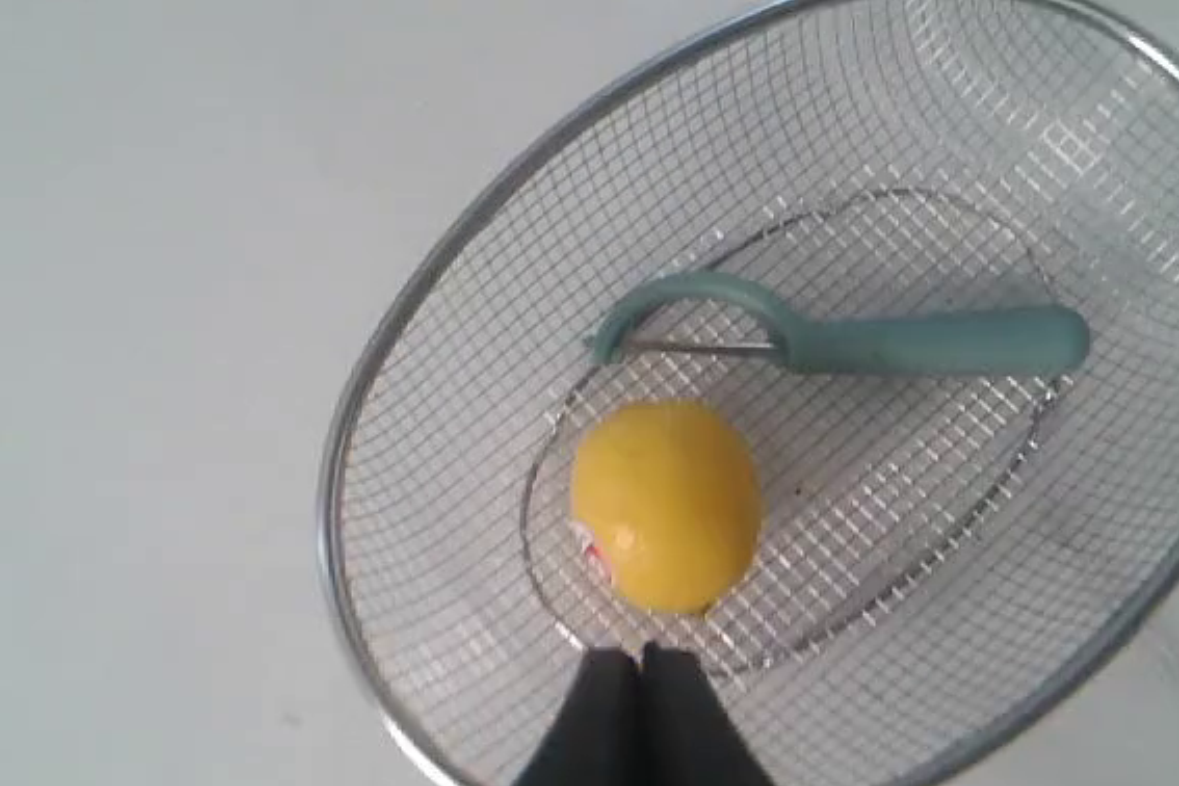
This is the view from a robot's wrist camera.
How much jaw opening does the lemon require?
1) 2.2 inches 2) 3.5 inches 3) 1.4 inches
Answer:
1
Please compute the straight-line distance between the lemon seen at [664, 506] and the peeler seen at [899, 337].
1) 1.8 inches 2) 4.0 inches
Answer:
2
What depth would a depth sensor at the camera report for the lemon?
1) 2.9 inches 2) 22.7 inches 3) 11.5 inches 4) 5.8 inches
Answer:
3
